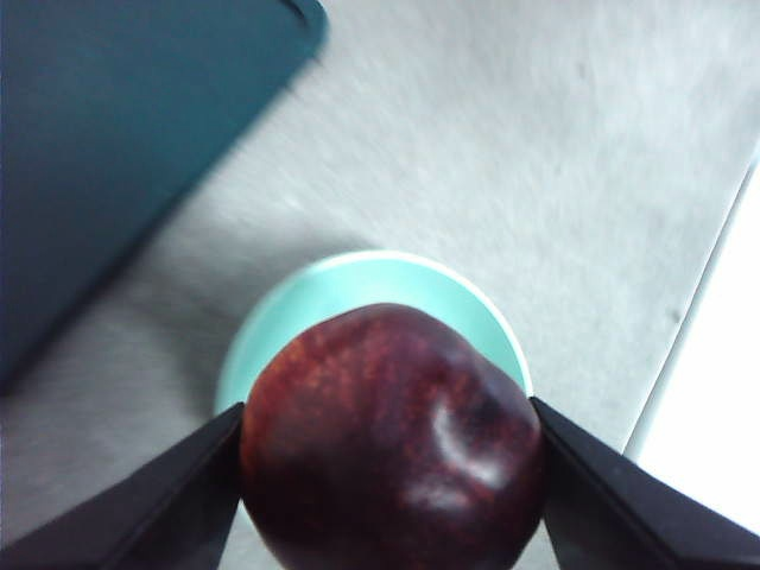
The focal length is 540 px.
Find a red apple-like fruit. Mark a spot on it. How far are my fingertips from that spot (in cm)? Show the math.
Where the fingertips would meet: at (393, 415), depth ≈ 12.3 cm
Red apple-like fruit: at (392, 448), depth ≈ 8.9 cm
Ahead = object depth - fingertip depth = 8.9 - 12.3 = -3.4 cm
Right of the fingertips ≈ 0.0 cm
Down from the fingertips ≈ -0.3 cm
Total distance = √(ahead² + right² + down²) = √((-3.4)² + 0.0² + (-0.3)²) = 3.4 cm
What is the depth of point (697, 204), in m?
0.33
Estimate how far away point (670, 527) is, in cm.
7.3
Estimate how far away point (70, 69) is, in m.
0.26
